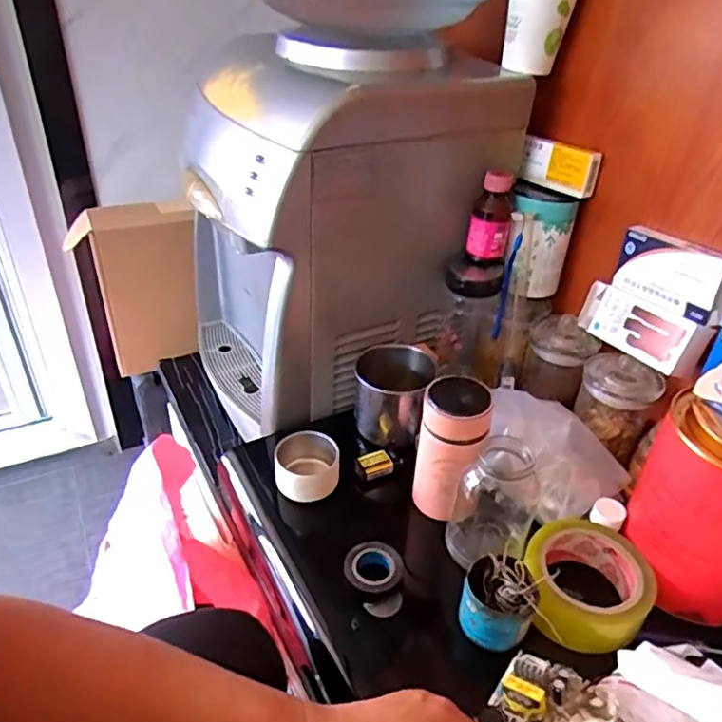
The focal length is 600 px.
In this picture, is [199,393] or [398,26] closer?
[398,26]

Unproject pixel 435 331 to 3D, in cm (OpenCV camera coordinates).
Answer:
(9.3, -3.7, 74.2)

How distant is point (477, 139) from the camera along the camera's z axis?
62.6 cm

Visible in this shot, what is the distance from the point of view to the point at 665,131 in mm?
565

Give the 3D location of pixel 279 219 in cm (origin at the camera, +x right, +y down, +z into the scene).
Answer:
(-7.5, -13.1, 55.7)

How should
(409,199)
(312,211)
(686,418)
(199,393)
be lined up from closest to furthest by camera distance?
(686,418), (312,211), (409,199), (199,393)

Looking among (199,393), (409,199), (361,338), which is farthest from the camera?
(199,393)

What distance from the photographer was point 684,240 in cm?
55.7

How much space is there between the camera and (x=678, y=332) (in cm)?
56.7

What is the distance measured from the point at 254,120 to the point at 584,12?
0.357m

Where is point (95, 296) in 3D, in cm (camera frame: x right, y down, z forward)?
(-45.2, -10.9, 101.7)

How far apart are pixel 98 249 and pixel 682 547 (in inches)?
33.91

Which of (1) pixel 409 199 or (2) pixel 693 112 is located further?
(1) pixel 409 199

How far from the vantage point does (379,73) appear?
617 millimetres

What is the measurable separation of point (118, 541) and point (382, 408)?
472 millimetres

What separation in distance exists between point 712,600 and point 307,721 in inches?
14.30

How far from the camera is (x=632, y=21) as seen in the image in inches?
22.57

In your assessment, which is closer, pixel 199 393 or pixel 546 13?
pixel 546 13

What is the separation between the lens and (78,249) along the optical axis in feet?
3.038

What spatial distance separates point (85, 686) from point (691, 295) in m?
0.560

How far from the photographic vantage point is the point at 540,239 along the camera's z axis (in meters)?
0.650

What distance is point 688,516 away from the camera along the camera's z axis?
1.554 feet

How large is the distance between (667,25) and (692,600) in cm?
50.8
